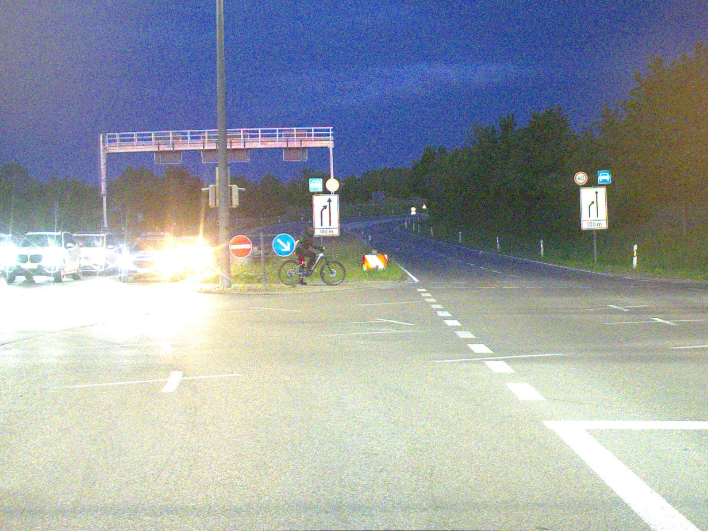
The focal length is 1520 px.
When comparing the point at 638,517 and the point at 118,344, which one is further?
the point at 118,344

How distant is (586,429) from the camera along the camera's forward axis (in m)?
12.0

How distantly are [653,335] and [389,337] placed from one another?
4274 mm

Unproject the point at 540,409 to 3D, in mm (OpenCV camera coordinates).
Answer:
(1668, 1270, 13502)

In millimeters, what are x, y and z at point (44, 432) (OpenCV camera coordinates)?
(-2397, 1288, 11778)

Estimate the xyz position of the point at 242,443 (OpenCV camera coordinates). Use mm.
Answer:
(-823, 1305, 11199)

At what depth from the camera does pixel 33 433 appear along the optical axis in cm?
1177

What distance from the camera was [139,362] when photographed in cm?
1842

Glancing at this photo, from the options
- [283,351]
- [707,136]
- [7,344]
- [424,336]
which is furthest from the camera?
[707,136]

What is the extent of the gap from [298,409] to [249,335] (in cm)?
1046

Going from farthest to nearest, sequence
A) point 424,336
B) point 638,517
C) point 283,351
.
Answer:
point 424,336 > point 283,351 > point 638,517

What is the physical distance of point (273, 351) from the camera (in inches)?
794

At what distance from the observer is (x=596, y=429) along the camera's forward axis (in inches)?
475

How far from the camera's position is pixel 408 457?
413 inches

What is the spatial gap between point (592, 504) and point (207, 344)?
13.5 metres

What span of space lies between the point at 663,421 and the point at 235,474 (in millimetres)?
4368

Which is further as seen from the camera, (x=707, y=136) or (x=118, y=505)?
(x=707, y=136)

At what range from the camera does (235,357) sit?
19334 millimetres

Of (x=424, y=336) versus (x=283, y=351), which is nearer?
(x=283, y=351)

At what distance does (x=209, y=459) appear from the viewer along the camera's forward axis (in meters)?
10.4

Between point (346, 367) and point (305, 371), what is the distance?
0.66 metres

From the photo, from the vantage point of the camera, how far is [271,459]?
10408mm

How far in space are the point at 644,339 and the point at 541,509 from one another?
1452cm
